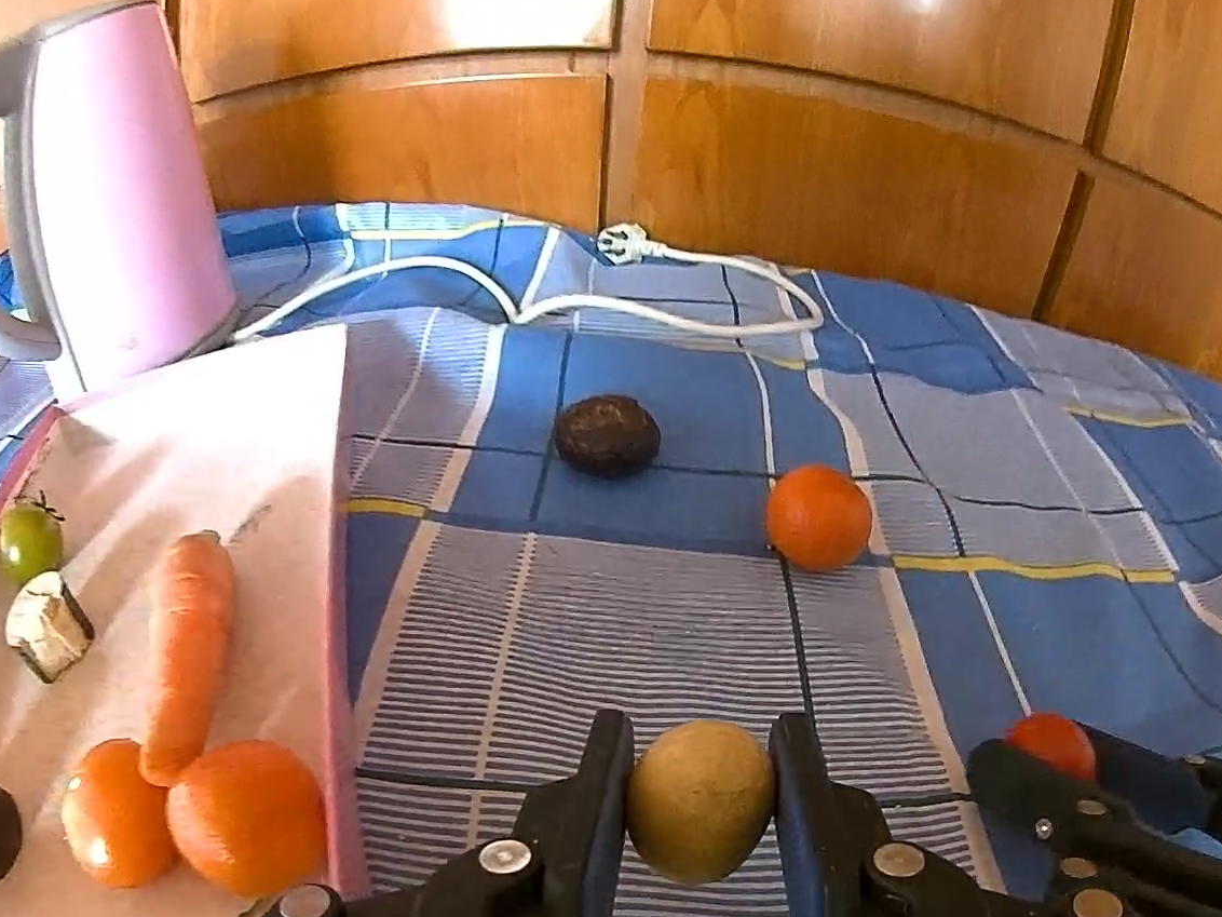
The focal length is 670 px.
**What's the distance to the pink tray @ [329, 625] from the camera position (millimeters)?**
150 mm.

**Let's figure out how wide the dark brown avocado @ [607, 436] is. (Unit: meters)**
0.044 m.

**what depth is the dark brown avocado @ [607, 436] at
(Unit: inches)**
10.1 in.

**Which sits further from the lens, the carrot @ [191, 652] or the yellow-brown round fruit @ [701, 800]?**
The carrot.

